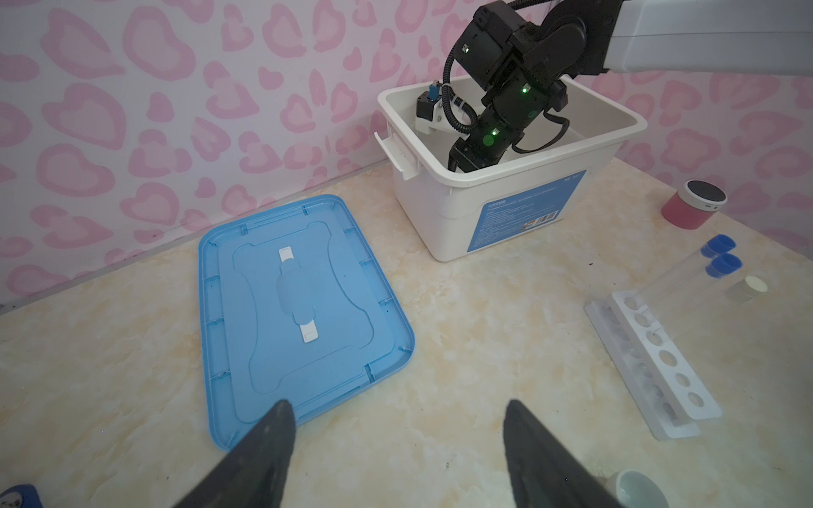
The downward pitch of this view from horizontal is 50 degrees.
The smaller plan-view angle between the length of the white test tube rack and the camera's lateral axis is 79 degrees.
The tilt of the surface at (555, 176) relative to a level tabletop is 85 degrees.
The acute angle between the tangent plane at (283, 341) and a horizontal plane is 0 degrees.
